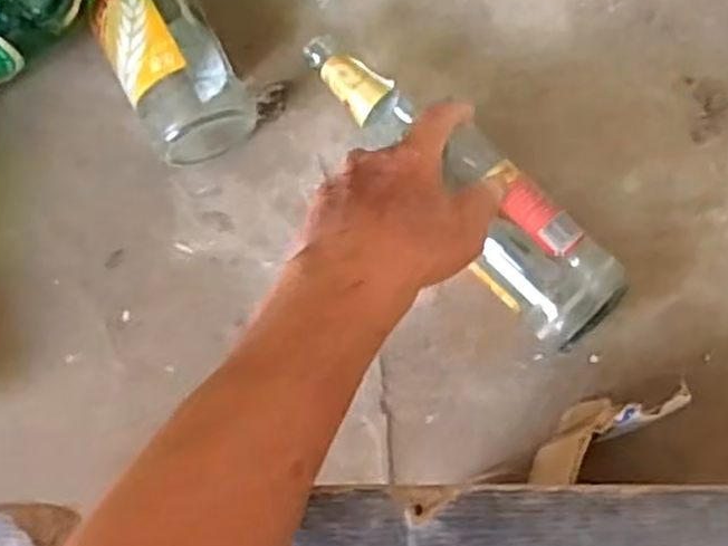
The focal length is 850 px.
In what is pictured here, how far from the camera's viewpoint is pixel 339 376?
0.330m

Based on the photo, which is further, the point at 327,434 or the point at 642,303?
the point at 642,303

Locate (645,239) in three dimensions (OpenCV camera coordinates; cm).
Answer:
(19.8, -2.3, 57.5)

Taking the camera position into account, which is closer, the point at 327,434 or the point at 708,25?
the point at 327,434

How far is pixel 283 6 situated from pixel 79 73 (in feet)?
0.494

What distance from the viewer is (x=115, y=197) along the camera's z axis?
617 mm

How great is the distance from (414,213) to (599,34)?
10.86 inches

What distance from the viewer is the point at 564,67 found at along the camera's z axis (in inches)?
23.55

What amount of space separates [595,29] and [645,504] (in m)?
0.388

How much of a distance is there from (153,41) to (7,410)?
0.826 feet

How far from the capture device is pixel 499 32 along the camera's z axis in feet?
2.002

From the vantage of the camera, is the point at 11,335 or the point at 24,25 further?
the point at 11,335

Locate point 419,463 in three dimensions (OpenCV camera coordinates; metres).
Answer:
(0.038, 0.120, 0.561)

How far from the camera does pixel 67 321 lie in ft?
1.984

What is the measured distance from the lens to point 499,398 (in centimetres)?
56.7

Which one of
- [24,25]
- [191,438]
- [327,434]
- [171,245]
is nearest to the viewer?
[191,438]

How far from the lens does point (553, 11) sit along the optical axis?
60.6 centimetres

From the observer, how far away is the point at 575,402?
22.15 inches

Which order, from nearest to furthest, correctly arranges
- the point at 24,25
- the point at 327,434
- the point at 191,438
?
1. the point at 191,438
2. the point at 327,434
3. the point at 24,25

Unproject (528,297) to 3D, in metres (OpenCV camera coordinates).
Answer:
(0.105, 0.015, 0.531)

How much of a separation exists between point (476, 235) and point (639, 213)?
0.187 metres

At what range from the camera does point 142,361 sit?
59.2 centimetres

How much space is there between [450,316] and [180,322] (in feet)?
0.584
